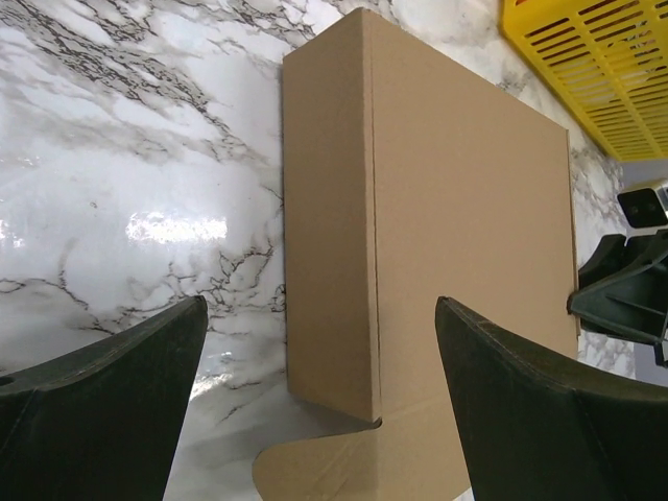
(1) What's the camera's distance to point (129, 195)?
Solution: The camera is 17.2 cm from point (129, 195).
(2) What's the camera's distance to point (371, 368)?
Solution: The camera is 17.6 cm from point (371, 368).
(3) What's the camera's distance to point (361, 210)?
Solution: The camera is 18.0 cm from point (361, 210).
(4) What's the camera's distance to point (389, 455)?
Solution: The camera is 18.2 cm from point (389, 455).
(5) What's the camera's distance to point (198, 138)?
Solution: The camera is 19.4 cm from point (198, 138).
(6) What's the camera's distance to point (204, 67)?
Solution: The camera is 19.7 cm from point (204, 67).
